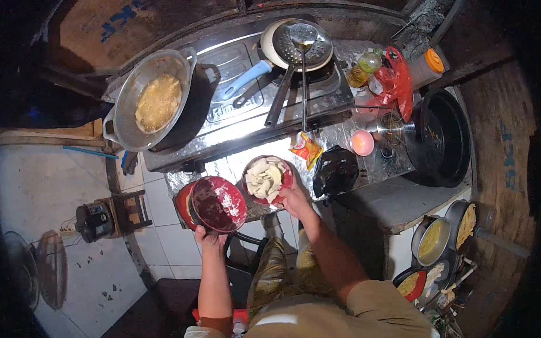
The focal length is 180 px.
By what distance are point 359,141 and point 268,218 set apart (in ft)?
2.570

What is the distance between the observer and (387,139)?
1.759 feet

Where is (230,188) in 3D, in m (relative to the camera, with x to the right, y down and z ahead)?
(-0.103, 0.051, 0.453)

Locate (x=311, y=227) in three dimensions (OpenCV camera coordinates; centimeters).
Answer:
(11.0, 15.8, 45.2)

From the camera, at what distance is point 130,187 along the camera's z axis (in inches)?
50.72

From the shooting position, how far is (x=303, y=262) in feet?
2.099

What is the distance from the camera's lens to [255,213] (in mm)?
664

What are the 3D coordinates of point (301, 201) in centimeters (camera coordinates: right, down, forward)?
(8.3, 9.0, 47.5)

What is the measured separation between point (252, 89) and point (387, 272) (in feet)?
2.564

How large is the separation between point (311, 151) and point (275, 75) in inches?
10.97

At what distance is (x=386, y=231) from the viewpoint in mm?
496

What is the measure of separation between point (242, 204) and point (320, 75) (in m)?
0.428

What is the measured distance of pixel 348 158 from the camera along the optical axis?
0.560 m

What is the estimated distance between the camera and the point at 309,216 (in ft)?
1.493

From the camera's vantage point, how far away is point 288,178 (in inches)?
20.66

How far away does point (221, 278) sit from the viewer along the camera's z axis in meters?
0.355
